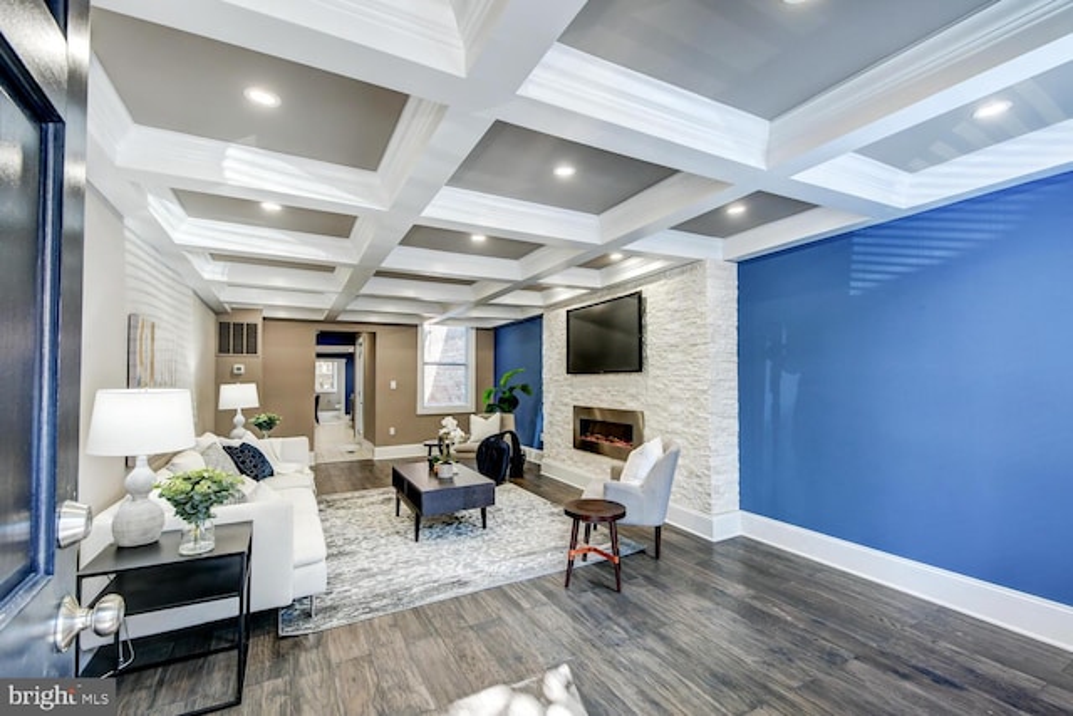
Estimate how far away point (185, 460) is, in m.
3.57
